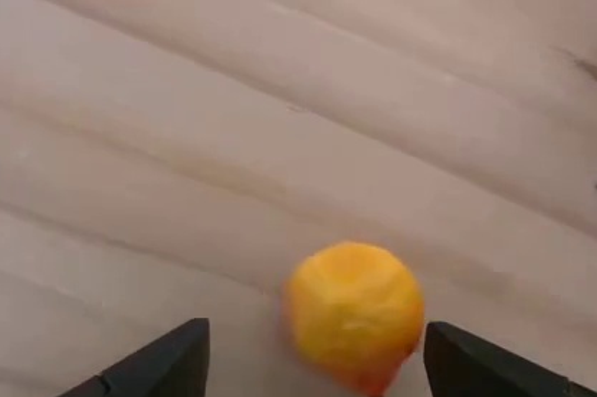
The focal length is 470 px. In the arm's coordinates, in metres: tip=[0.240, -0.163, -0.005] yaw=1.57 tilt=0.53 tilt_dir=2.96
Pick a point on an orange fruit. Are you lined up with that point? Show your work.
Orange fruit: pixel (354, 315)
Where the gripper would land: (328, 336)
Gap right in the picture ≈ 0.002 m
Gap up in the picture ≈ 0.005 m
Picture right, in the arm's axes = (cos(yaw), sin(yaw)) = (cos(1.57), sin(1.57)) = (0.001, 1.000)
Picture up, in the arm's axes = (-sin(yaw), cos(yaw)) = (-1.000, 0.001)
Move = gap right * picture right + gap up * picture up = 0.002 * (0.001, 1.000) + 0.005 * (-1.000, 0.001) = (-0.005, 0.002) m
Target = tip + move = (0.240, -0.163) + (-0.005, 0.002) = (0.235, -0.161) m
Length of the move = sqrt((-0.005)^2 + 0.002^2) = 0.005 m
Lined up (within 0.02 m)? 0.005 < 0.02, so yes
